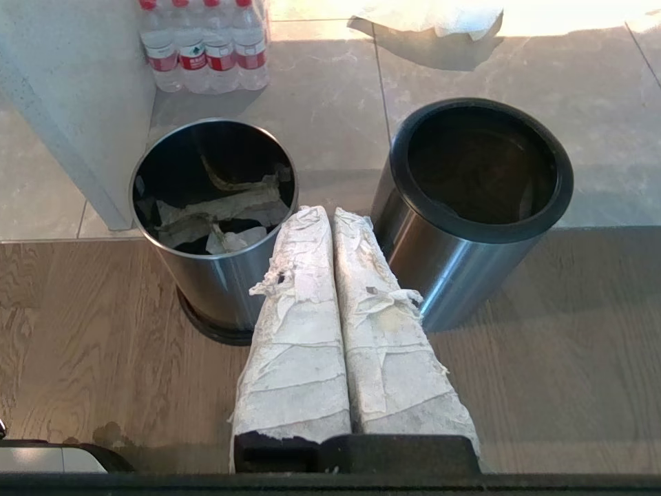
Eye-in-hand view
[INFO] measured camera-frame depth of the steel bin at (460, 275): 59 cm
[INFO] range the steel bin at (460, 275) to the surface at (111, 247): 61 cm
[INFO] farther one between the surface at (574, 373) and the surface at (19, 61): the surface at (574, 373)
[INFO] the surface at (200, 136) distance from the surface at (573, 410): 70 cm
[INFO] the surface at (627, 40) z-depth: 114 cm
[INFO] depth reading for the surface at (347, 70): 104 cm
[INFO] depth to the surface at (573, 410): 73 cm
